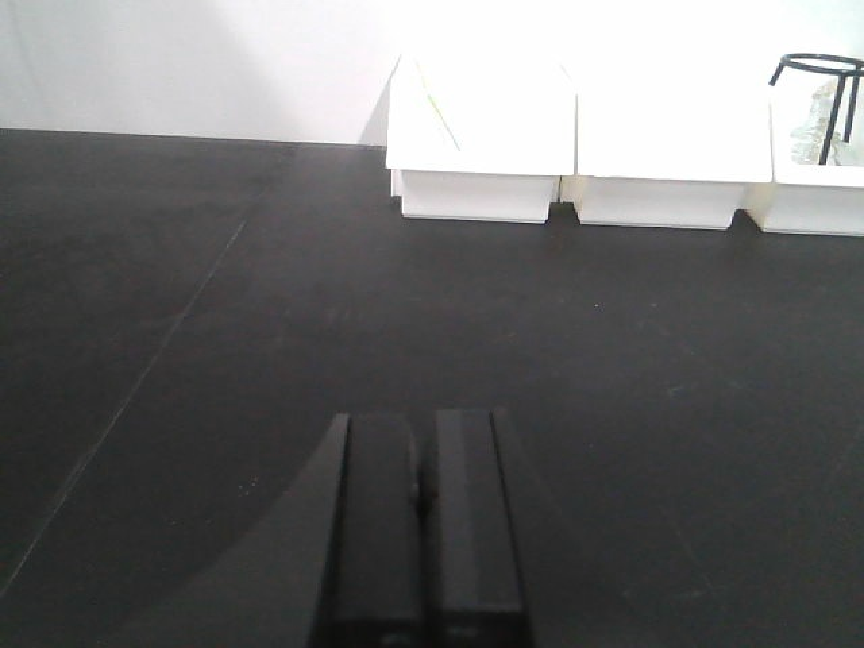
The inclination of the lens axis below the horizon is 33°.
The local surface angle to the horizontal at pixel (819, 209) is 71°.
